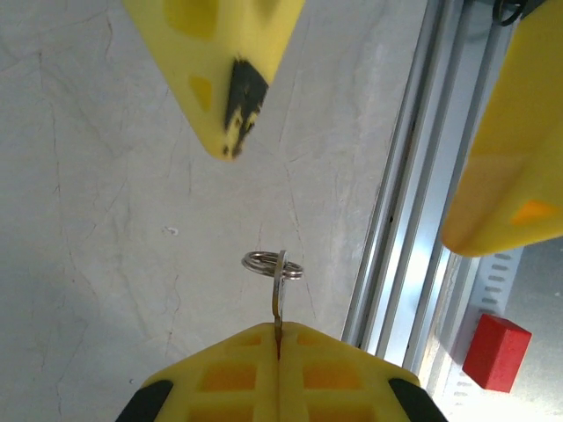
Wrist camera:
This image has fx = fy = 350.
Let me know whether the surface at <340, 265> is farther from the camera than 40 cm. Reply YES or NO.
NO

How far does the camera sit from the key located at <278, 303> (centimetres)? Roughly is fine. Reply in plain English.
I'd estimate 9 cm.

Answer this for the image: the surface at <251, 213> closer to the camera than the surface at <513, 314>? Reply YES or NO.
YES

How far does the camera sit from the surface at <277, 330> (centimetres)? Roughly is fine. Reply in plain English.
Close to 8 cm.

Estimate the distance between the camera and the surface at <435, 234>. [centimetres] Roughly is fine. Reply in plain English.
Roughly 31 cm.

